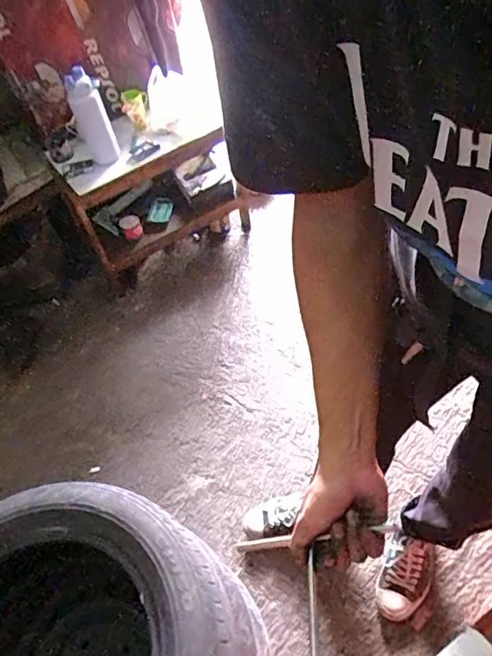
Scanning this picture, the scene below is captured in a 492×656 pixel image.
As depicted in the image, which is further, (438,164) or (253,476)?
(253,476)

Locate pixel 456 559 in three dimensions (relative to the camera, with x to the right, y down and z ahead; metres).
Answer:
(0.489, 0.537, 1.161)

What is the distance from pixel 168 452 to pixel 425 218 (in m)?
1.248

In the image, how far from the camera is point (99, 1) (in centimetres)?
149.7

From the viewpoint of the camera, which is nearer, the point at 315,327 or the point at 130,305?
the point at 315,327

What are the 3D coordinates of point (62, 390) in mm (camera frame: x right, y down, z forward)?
(-585, 198, 1589)

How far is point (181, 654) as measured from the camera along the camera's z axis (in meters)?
0.653

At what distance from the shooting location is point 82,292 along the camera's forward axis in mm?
1656

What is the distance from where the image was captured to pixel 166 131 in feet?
5.558

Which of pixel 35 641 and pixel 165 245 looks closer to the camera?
pixel 35 641

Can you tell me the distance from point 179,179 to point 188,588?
4.810 ft

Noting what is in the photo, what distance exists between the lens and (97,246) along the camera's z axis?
1.684m

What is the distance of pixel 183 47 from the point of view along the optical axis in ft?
5.888

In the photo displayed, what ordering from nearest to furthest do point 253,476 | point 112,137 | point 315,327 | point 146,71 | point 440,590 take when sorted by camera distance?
point 315,327
point 440,590
point 253,476
point 112,137
point 146,71

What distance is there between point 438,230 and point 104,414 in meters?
1.388

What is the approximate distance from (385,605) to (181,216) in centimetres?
139.4

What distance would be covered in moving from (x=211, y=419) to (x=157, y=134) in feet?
3.109

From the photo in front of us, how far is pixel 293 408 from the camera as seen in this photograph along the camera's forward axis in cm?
146.7

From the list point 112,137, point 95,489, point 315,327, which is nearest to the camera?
point 315,327

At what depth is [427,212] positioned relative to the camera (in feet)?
1.047

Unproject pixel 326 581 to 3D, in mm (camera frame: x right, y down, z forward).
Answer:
(185, 587, 1157)

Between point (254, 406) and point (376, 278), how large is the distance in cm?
104.1

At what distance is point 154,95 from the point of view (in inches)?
67.15
